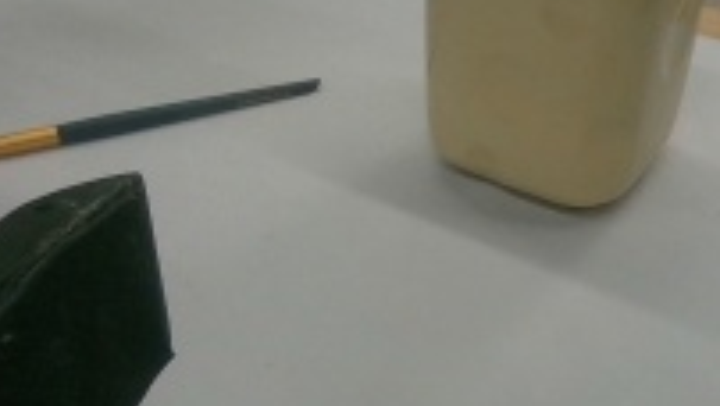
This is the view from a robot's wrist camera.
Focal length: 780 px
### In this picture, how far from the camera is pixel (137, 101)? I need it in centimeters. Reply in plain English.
In this image, the depth of pixel (137, 101) is roughly 36.1 cm.

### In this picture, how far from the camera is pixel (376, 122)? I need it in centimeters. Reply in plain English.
In this image, the depth of pixel (376, 122) is roughly 33.7 cm.

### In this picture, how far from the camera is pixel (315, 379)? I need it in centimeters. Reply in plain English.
In this image, the depth of pixel (315, 379) is roughly 22.1 cm.

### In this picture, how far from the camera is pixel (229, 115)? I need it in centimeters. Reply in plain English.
In this image, the depth of pixel (229, 115) is roughly 34.8 cm.

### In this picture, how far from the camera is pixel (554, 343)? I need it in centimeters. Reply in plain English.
In this image, the depth of pixel (554, 343) is roughly 22.4 cm.

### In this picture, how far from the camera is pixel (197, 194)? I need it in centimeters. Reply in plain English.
In this image, the depth of pixel (197, 194) is roughly 30.0 cm.

